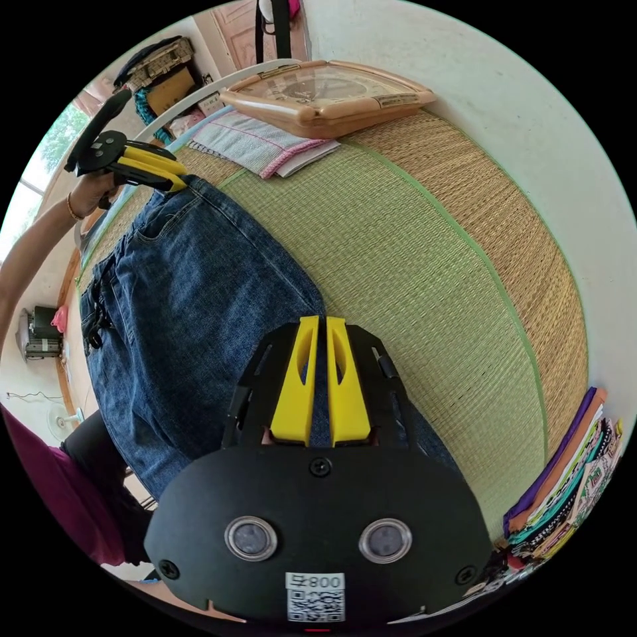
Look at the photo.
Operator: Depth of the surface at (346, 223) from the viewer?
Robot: Estimated at 20.2 cm.
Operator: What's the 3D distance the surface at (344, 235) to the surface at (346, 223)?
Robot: About 1.7 cm.
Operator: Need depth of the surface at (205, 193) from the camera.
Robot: Roughly 20.3 cm from the viewpoint.
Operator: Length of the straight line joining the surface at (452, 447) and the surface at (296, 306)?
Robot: My estimate is 27.1 cm.
